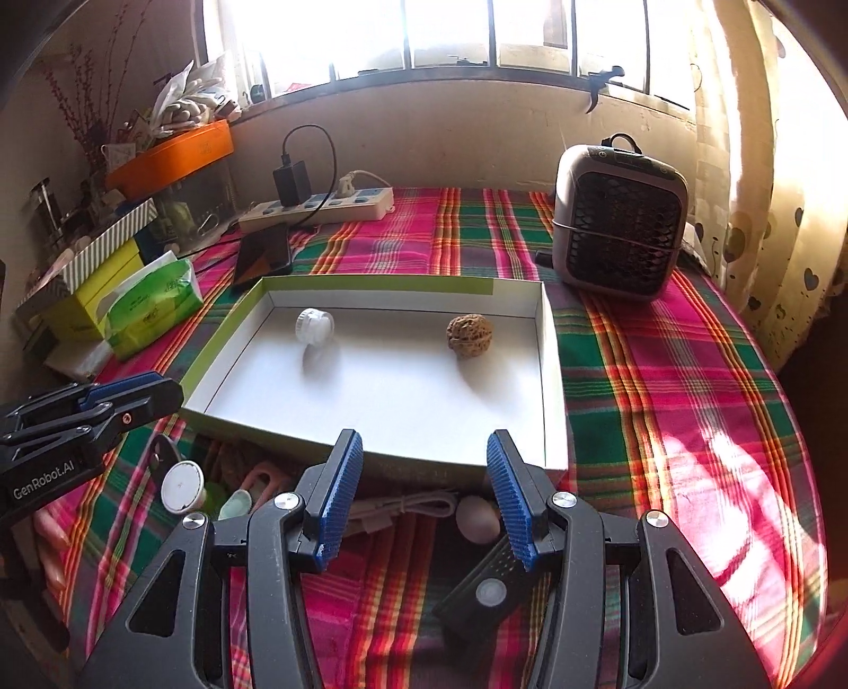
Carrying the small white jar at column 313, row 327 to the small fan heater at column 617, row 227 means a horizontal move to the right in the frame.
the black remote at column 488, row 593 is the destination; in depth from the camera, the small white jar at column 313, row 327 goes closer
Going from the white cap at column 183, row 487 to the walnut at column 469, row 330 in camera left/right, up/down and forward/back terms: 16 centimetres to the right, 9 centimetres up and 7 centimetres forward.
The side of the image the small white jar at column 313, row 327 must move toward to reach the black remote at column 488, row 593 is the right.
